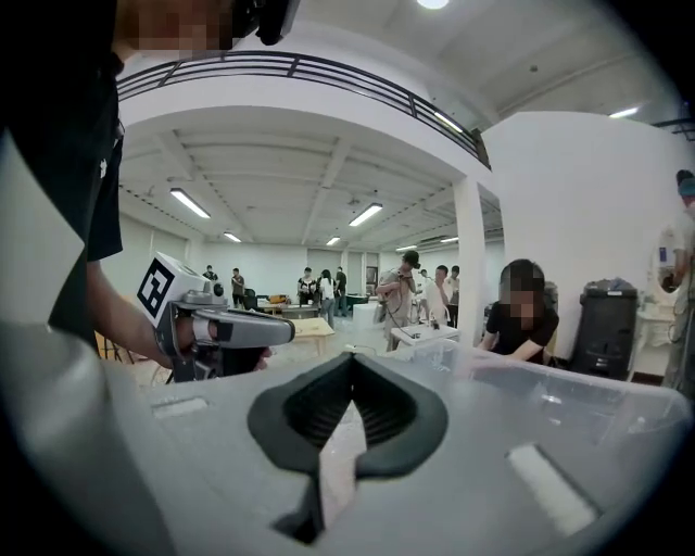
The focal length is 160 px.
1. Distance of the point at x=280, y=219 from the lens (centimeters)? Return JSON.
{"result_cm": 389.8}
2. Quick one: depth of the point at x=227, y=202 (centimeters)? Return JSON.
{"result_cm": 270.3}
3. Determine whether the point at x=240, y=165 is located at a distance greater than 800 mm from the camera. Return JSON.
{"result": true}
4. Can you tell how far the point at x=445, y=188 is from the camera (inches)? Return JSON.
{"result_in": 94.2}
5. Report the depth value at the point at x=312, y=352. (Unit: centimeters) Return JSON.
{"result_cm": 289.3}
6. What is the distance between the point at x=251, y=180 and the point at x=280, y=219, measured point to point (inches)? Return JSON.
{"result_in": 70.4}
